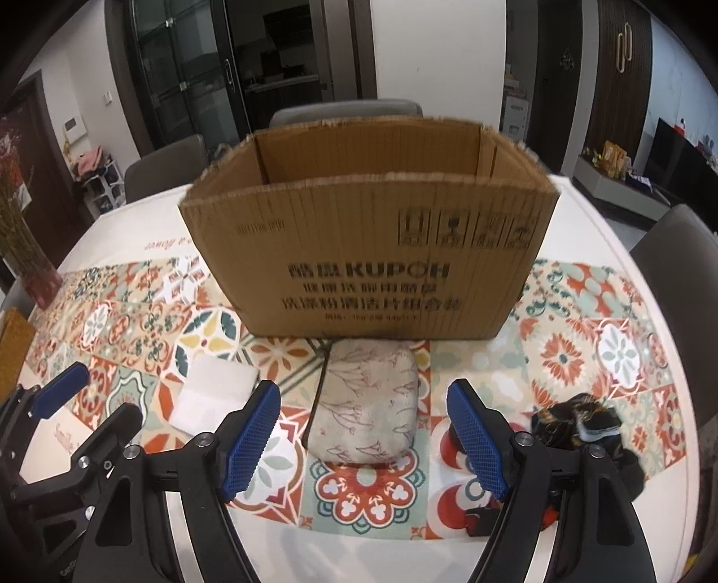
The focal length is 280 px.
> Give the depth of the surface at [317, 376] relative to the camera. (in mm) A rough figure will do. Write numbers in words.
two hundred twenty-nine millimetres
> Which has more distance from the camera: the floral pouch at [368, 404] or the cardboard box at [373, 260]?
the floral pouch
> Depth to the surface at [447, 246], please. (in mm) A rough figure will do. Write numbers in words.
one hundred fifty-one millimetres
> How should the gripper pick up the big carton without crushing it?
Pinch one upper wall gently and lift slowly.
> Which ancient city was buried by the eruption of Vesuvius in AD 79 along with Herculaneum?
Pompeii
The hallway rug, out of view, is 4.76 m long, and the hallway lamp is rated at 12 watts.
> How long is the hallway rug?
The hallway rug is 4.76 m long.
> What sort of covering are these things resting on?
A colorful patterned tablecloth on a table.
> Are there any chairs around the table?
Yes, there are.
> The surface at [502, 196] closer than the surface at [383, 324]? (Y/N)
Y
